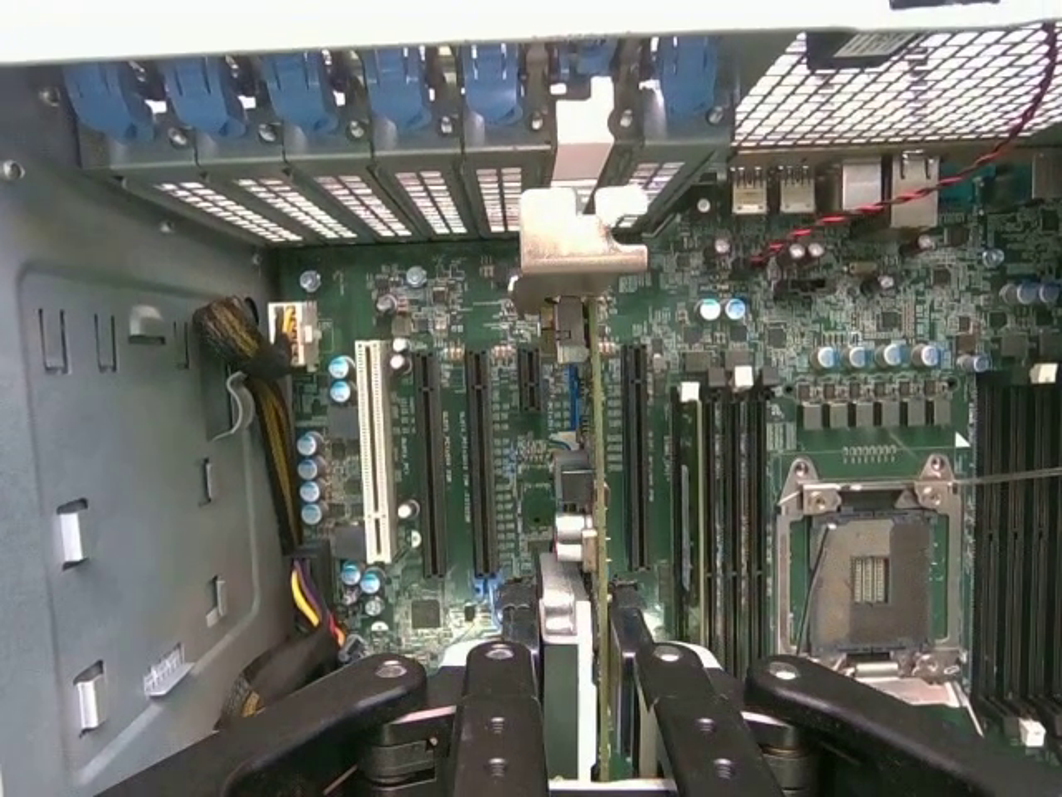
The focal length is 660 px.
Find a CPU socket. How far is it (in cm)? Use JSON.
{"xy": [870, 573], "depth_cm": 26.4}
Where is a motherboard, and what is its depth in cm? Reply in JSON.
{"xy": [498, 332], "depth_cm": 25.8}
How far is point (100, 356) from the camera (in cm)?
15.5
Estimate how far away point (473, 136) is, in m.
0.148
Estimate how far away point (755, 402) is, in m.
0.253
